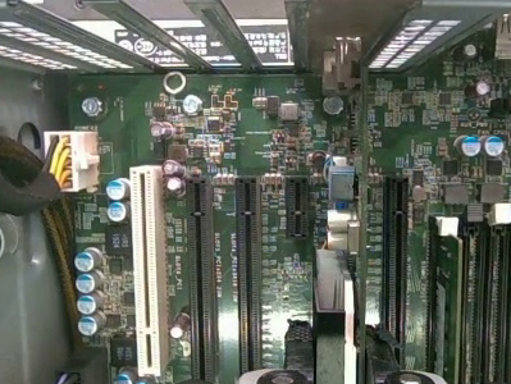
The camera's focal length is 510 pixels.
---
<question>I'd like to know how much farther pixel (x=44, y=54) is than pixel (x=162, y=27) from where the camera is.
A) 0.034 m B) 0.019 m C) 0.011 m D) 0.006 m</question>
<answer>A) 0.034 m</answer>
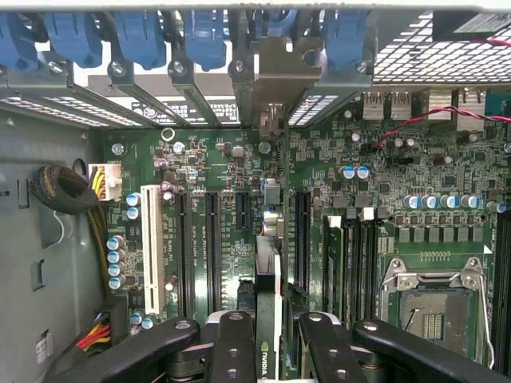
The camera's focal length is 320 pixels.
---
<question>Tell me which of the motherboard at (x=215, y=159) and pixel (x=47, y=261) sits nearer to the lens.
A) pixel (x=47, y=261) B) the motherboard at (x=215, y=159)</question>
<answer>A) pixel (x=47, y=261)</answer>
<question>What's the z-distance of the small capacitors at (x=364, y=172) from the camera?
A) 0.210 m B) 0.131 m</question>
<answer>A) 0.210 m</answer>
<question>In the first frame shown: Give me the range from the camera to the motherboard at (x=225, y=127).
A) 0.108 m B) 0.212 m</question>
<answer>B) 0.212 m</answer>
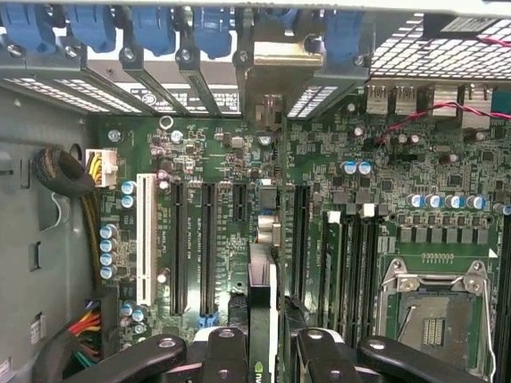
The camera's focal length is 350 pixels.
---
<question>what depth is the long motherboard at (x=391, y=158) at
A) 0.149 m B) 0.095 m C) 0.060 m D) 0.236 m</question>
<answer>D) 0.236 m</answer>
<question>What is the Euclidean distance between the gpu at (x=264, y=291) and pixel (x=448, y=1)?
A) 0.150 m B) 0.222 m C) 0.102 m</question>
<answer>C) 0.102 m</answer>
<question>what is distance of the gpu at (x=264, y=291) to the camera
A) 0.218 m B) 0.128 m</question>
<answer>B) 0.128 m</answer>
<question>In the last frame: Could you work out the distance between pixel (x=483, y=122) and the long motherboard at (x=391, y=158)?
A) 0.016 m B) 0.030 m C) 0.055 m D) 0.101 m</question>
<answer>C) 0.055 m</answer>
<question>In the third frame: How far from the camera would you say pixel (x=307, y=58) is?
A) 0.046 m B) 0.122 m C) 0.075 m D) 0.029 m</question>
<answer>B) 0.122 m</answer>
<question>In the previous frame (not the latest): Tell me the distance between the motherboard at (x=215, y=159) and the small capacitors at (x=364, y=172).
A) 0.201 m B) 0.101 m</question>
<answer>B) 0.101 m</answer>
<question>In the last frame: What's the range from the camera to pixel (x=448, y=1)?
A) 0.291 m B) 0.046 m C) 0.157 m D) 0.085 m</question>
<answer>D) 0.085 m</answer>
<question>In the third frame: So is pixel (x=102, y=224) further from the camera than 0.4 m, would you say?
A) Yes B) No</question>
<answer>B) No</answer>
